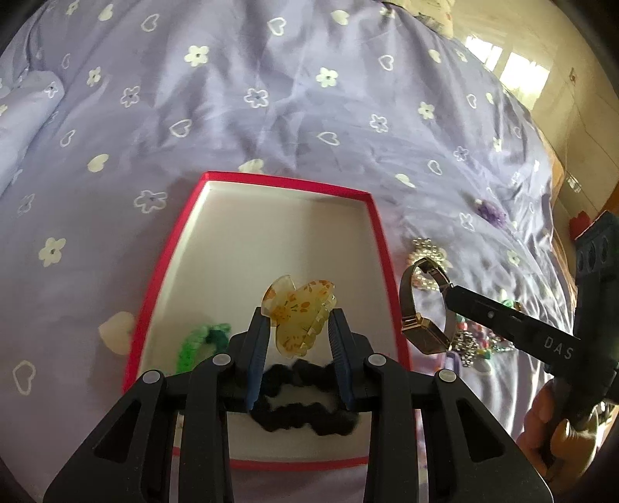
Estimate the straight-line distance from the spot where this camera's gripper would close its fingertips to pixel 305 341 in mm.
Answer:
22

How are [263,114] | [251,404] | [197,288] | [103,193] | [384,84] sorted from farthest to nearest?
[384,84], [263,114], [103,193], [197,288], [251,404]

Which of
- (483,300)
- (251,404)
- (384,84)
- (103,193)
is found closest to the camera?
(251,404)

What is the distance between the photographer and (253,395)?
72mm

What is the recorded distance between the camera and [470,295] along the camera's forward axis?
0.435 feet

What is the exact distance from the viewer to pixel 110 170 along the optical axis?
242 millimetres

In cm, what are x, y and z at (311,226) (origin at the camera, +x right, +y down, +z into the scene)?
(1.5, -3.2, 27.0)

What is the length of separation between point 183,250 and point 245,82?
0.313 m

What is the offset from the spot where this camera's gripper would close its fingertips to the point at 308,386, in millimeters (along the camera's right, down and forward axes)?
(8, 64, 30)

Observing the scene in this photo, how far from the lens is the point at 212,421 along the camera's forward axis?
0.050m

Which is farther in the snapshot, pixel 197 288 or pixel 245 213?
pixel 245 213

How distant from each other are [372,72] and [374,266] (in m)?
0.409

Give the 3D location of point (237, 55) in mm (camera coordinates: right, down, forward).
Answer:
(-104, -342, 294)

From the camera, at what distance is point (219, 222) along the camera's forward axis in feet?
0.827

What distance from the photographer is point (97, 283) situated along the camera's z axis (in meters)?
0.167

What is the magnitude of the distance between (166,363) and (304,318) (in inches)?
4.96

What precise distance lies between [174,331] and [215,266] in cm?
7.4

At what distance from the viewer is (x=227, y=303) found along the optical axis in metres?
0.198

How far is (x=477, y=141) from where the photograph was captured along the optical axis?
0.422 m

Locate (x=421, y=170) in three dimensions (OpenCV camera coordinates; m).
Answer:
(0.241, -0.166, 0.401)

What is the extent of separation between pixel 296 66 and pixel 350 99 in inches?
4.93

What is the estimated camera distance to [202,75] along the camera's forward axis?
0.296m

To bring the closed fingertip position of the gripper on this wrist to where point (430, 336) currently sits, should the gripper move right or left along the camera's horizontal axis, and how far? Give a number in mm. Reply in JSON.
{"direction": "right", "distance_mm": 83}

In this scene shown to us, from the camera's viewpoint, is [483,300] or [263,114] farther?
[263,114]

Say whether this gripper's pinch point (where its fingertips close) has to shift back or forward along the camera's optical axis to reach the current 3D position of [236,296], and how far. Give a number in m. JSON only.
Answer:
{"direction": "forward", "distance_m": 0.074}

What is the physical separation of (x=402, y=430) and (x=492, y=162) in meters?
0.700

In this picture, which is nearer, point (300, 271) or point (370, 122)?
point (300, 271)
